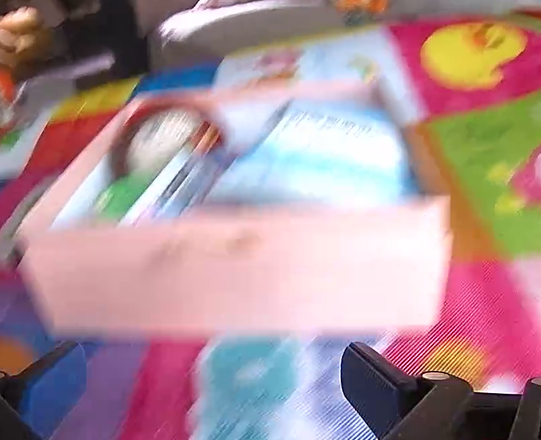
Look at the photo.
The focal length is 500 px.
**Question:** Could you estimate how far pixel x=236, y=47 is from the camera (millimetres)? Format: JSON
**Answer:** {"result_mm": 1262}

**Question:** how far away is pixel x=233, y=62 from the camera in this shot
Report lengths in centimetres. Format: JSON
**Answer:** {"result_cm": 55.8}

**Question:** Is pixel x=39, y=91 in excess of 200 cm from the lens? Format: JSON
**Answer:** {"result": false}

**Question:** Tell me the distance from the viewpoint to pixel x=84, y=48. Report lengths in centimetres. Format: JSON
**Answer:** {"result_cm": 369.3}

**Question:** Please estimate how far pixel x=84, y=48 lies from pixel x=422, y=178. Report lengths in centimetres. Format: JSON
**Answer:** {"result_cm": 404.8}

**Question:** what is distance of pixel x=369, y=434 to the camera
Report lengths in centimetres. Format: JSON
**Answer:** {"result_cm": 18.3}

